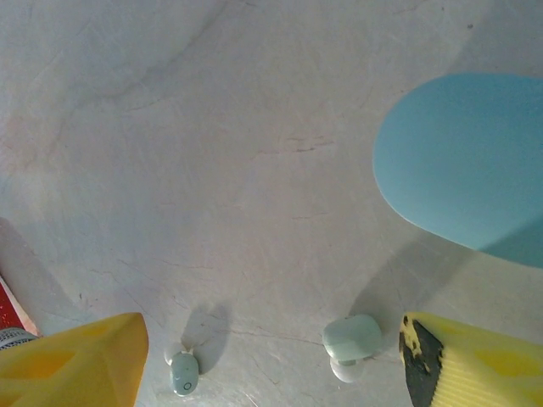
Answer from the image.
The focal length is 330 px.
Question: Need depth of the case lid at 462,161 from the camera. Use centimetres. Leave out the unit.
Answer: 7.9

Question: Checking: how far is the spot at 228,329 from my camera right now (centimetres)? Leave out the unit.
Answer: 16.9

Question: Report the depth value at the spot at 256,237. Use centimetres. Leave out the unit.
Answer: 15.1

Question: Checking: how far is the spot at 114,359 from my camera right now (centimetres)? Leave out the unit.
Answer: 7.6

Question: What is the distance between the camera and the spot at 177,32 (centimetres)? Leave out the unit.
Answer: 16.6

Question: What's the spatial distance between the spot at 114,359 and the case lid at 462,161 (centimetres)? Leave out the unit.
Answer: 9.4

